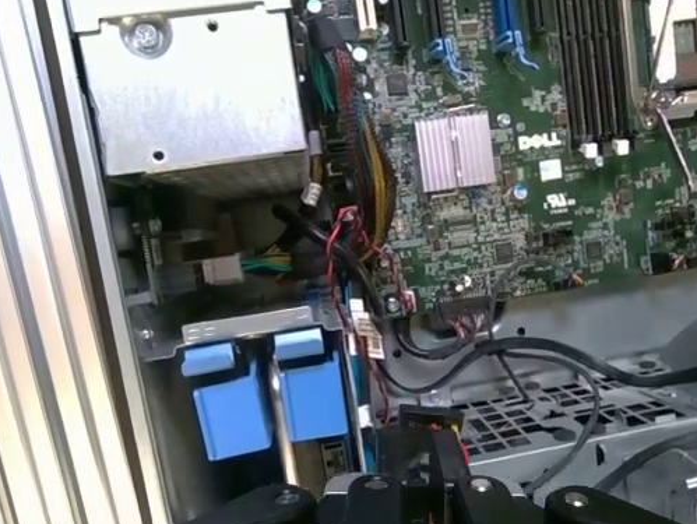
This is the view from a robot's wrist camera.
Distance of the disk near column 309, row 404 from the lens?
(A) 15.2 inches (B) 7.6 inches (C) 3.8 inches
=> B
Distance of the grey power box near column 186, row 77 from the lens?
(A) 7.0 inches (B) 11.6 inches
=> A
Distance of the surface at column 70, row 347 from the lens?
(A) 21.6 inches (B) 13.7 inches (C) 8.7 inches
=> B
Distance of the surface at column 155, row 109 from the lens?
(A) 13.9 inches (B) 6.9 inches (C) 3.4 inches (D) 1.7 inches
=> B
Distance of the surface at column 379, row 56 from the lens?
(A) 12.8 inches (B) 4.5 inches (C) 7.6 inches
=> A
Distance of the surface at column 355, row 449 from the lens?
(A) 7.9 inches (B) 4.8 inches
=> A
